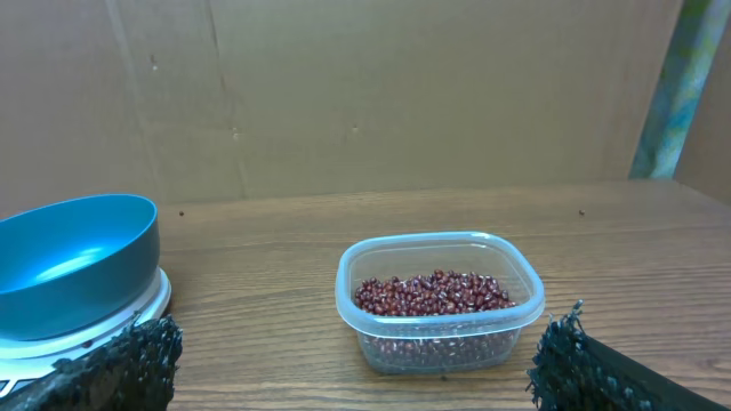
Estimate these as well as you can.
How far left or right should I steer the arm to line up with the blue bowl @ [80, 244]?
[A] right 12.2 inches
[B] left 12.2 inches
B

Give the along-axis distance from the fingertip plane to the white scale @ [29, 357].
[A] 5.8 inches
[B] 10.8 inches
A

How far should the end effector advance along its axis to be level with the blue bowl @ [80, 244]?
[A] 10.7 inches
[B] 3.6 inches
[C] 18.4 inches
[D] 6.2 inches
A

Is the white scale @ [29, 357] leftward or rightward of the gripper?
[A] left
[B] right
A

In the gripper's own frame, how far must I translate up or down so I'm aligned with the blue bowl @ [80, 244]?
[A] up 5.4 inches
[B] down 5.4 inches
B

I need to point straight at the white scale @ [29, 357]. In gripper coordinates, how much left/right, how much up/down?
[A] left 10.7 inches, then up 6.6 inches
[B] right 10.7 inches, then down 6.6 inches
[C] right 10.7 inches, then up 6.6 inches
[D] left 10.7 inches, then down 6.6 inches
D

